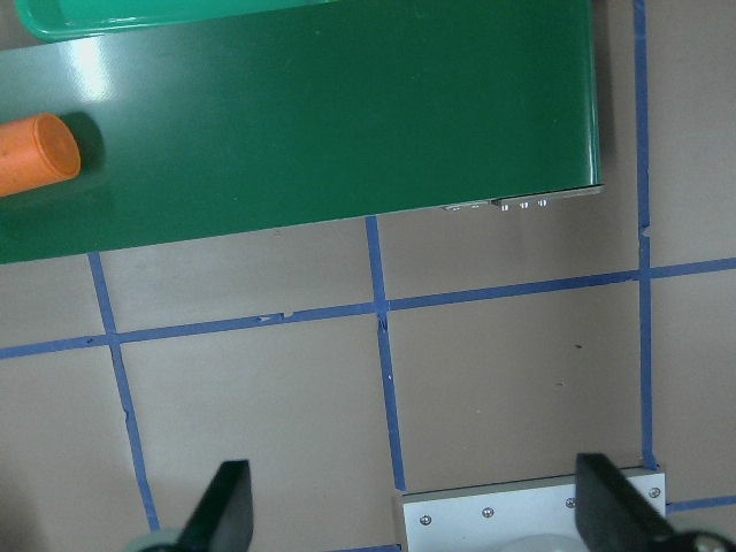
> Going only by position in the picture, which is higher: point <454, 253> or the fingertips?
point <454, 253>
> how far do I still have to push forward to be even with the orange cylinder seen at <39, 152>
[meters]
0.207 m
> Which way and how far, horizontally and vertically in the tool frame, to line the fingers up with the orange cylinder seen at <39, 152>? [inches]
left by 9.1 in, up by 4.6 in
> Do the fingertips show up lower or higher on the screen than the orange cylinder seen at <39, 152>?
lower
